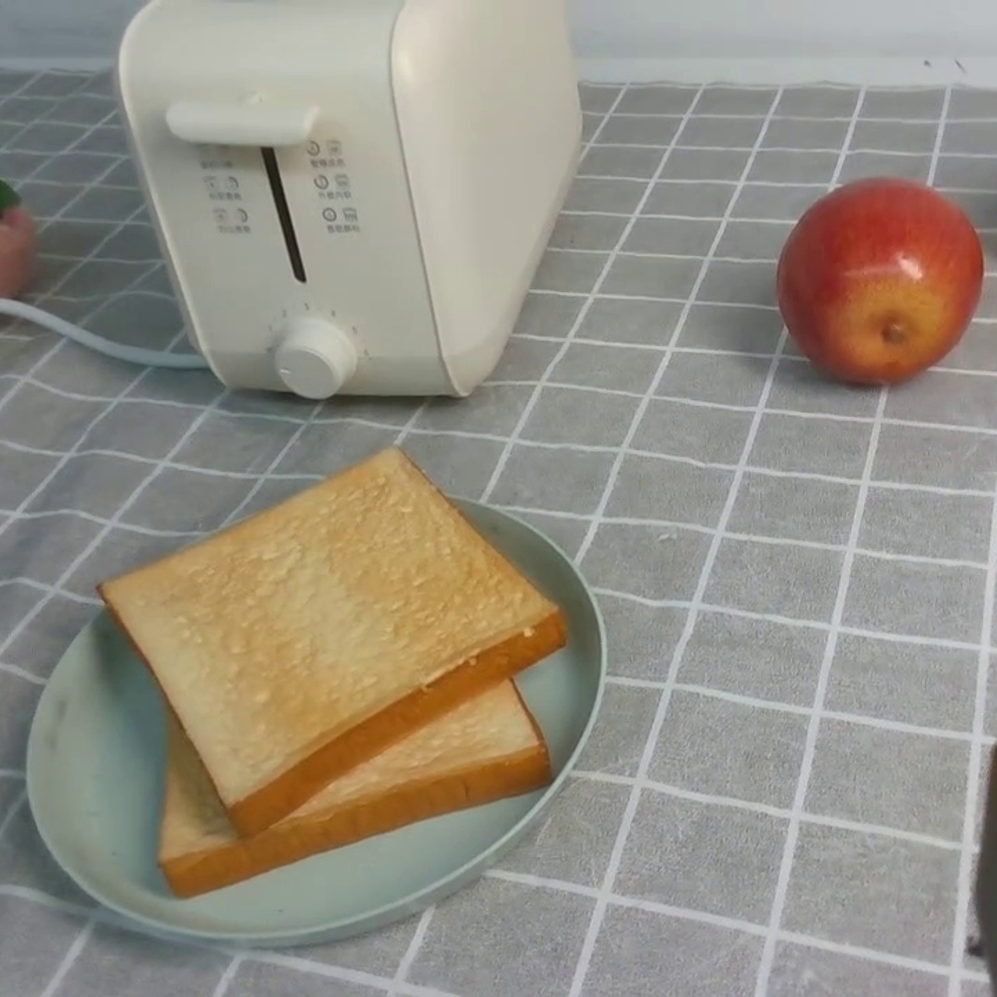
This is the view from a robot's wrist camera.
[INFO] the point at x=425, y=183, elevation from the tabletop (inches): 4.4
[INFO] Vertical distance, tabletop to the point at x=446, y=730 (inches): 0.7
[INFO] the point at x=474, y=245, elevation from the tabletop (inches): 3.1
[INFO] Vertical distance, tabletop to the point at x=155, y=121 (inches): 5.5
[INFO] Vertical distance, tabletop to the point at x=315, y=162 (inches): 4.9
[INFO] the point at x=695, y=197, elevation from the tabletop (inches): 0.0
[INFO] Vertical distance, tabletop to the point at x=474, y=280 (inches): 2.6
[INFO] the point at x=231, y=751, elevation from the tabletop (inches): 1.2
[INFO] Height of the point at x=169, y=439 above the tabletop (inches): 0.0
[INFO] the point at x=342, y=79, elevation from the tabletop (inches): 6.0
